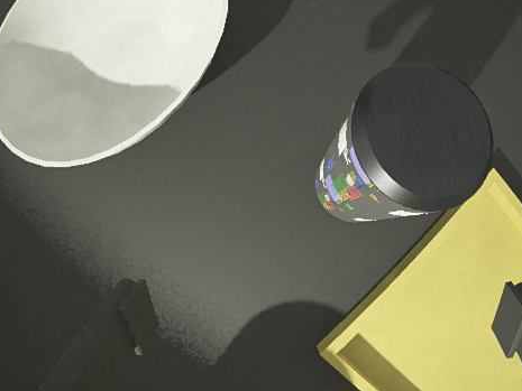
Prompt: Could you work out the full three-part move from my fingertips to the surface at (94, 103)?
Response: 0.173 m left, 0.048 m up and 0.157 m forward.

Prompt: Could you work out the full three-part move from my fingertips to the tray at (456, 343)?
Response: 0.100 m right, 0.123 m down and 0.107 m forward.

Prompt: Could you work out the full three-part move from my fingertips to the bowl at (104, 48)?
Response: 0.174 m left, 0.091 m up and 0.178 m forward.

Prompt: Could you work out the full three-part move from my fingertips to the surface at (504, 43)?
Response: 0.160 m right, 0.097 m up and 0.230 m forward.

